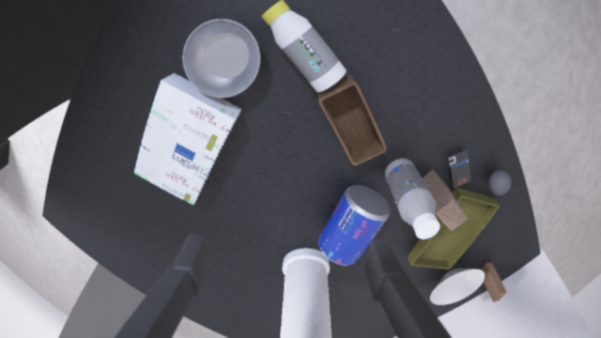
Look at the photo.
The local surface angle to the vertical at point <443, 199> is 1 deg.
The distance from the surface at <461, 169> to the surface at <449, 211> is 87 millimetres.
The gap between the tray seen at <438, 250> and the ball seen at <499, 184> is 21 millimetres.
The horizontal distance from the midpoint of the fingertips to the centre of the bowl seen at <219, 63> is 104 millimetres.
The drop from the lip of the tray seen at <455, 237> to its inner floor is 20 millimetres.
